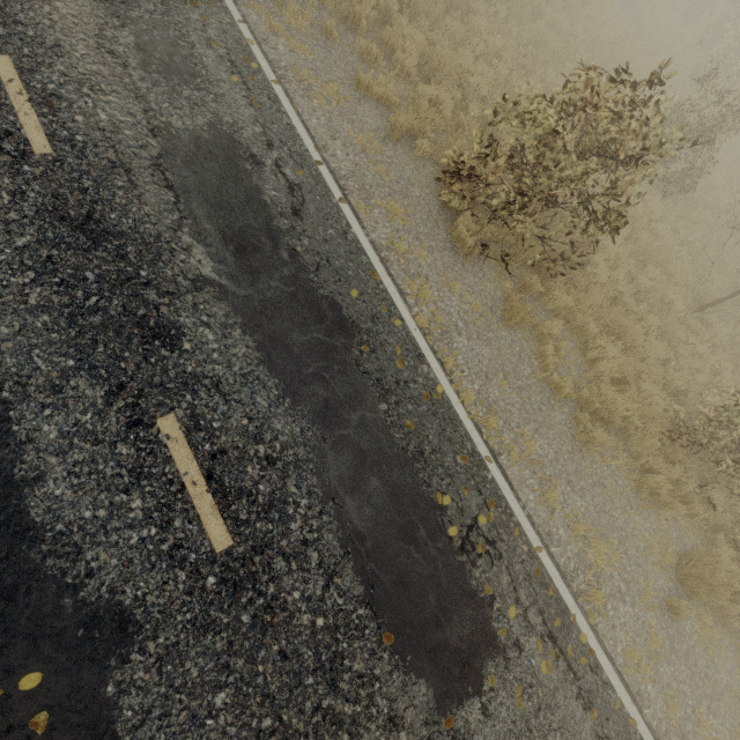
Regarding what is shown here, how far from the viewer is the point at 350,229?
6000 millimetres

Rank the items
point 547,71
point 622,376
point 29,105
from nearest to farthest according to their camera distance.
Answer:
1. point 29,105
2. point 622,376
3. point 547,71

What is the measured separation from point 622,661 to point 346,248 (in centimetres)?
744

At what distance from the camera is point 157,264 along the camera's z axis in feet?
14.6

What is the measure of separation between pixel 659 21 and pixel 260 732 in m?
30.9

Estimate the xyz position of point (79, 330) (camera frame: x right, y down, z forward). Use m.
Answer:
(-3.05, -0.42, 3.88)

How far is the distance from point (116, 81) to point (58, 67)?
624 millimetres

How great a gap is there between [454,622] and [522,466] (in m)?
2.54

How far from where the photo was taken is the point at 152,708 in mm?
3158

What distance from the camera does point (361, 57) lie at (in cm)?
800

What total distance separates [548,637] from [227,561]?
14.2 feet

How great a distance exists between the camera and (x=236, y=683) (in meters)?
3.43

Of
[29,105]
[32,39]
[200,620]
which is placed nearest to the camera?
[200,620]

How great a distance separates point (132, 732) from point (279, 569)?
1589 millimetres

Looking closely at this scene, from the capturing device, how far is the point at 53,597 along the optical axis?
10.3 feet

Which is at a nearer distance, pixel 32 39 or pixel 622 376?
pixel 32 39

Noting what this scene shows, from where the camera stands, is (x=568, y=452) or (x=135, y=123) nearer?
(x=135, y=123)

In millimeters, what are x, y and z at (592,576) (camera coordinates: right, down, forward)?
(3480, 3227, 5785)

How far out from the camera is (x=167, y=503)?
3678 millimetres

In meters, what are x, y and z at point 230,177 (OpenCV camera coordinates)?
(-2.00, -2.77, 5.32)

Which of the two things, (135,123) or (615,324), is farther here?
(615,324)

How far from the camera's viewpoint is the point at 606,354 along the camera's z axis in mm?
7410

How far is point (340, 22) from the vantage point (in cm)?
812
